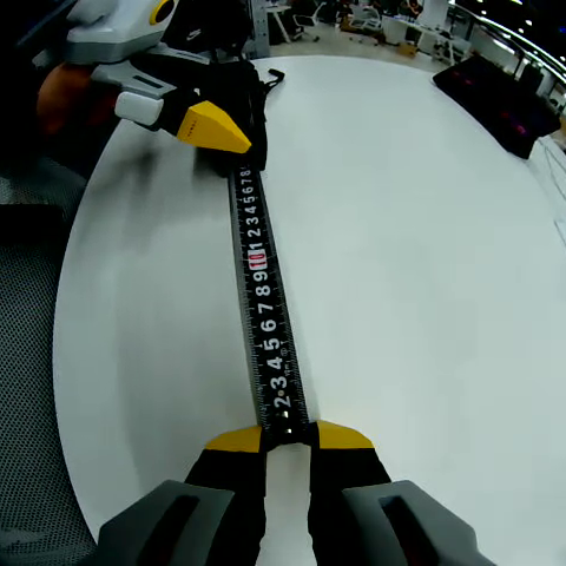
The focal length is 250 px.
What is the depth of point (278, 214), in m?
0.165
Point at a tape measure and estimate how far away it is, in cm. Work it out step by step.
Position in the image: (275, 370)
Edge pixels: (242, 310), (285, 302)
Size in the image = √((285 - 242)² + (310 - 302)²) = 44 px
Actual size ≈ 2.2 cm
Depth = focal length × actual size / size in the image = 250 × 2.2 / 44 = 12.5 cm
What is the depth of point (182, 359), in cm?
13.7
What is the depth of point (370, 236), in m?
0.155
